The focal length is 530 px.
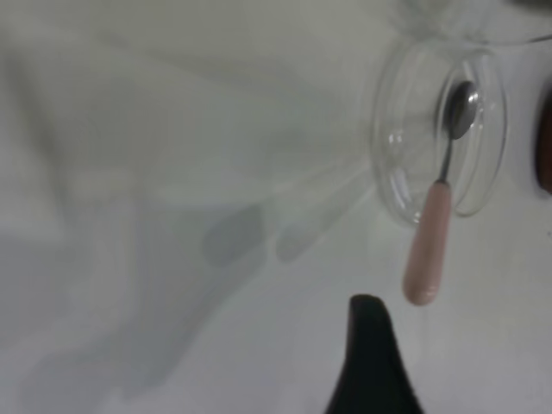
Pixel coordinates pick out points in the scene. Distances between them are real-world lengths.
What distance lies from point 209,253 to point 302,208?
4.5cm

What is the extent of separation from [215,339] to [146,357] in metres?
0.027

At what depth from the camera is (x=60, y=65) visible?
0.417 feet

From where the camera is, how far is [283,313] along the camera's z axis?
20.2cm

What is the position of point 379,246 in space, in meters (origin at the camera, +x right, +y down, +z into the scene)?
(0.044, 0.015, 0.241)

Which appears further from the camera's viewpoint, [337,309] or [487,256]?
[487,256]

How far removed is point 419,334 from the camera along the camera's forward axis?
0.284m

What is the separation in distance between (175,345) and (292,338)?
5.7cm

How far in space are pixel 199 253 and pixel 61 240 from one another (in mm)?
45

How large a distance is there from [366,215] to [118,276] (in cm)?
11.8

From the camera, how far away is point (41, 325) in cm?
13.4

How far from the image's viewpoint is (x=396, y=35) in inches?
8.67

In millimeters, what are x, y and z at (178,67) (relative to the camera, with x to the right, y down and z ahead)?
(-29, -41, 151)

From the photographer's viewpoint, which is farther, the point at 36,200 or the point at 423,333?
the point at 423,333

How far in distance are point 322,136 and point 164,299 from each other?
0.278 ft

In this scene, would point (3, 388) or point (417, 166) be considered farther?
point (417, 166)

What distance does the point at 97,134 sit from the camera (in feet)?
0.447

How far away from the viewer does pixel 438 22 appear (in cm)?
23.8

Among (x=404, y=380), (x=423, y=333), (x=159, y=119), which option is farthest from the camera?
(x=423, y=333)

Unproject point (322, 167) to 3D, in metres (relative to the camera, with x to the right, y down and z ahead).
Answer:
(0.015, -0.017, 0.203)

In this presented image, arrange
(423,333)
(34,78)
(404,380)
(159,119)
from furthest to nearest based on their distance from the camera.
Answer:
1. (423,333)
2. (159,119)
3. (34,78)
4. (404,380)

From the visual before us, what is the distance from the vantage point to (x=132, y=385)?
157mm

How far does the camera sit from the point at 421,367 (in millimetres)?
293
